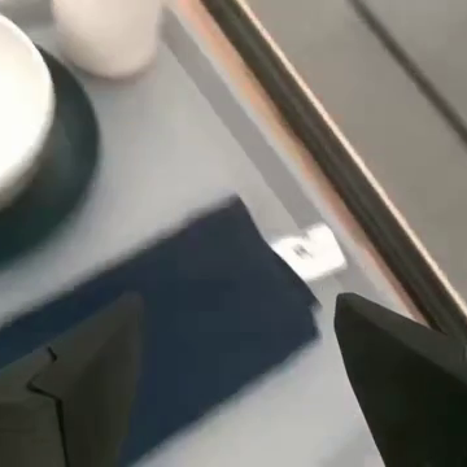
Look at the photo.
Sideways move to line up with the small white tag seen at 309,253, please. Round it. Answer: right: 0.07 m
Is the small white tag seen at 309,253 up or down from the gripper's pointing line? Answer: down
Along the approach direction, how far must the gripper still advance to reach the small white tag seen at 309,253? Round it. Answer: 0.20 m
